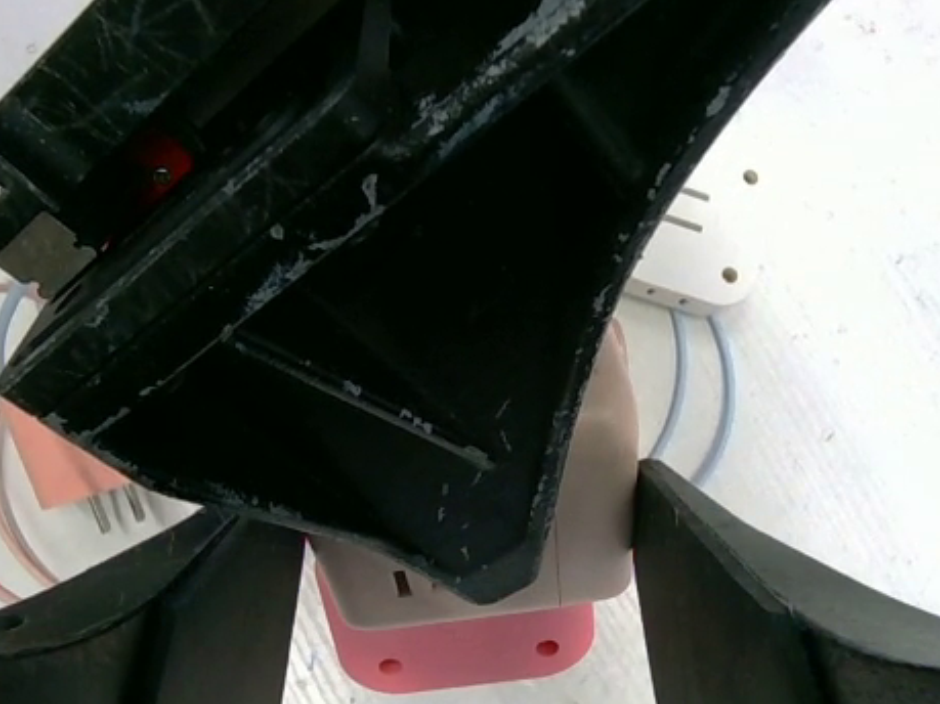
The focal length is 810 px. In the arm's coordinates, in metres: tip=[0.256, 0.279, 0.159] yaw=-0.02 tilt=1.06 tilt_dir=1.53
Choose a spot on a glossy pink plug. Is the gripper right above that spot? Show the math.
Glossy pink plug: at (461, 651)
Spot straight below the gripper: (469, 477)
Gap right in the picture ≈ -0.001 m
Gap up in the picture ≈ -0.035 m
Picture right, in the arm's axes = (cos(yaw), sin(yaw)) = (cos(-0.02), sin(-0.02)) = (1.000, -0.020)
Picture up, in the arm's axes = (-sin(yaw), cos(yaw)) = (0.020, 1.000)
Move = gap right × picture right + gap up × picture up = -0.001 × (1.000, -0.020) + (-0.035) × (0.020, 1.000) = (-0.002, -0.035) m
Goal = tip + move = (0.256, 0.279) + (-0.002, -0.035) = (0.254, 0.244) m
Distance to move = √((-0.002)² + (-0.035)²) = 0.035 m
Lined up (within 0.02 m)? 0.035 ≥ 0.02, so no
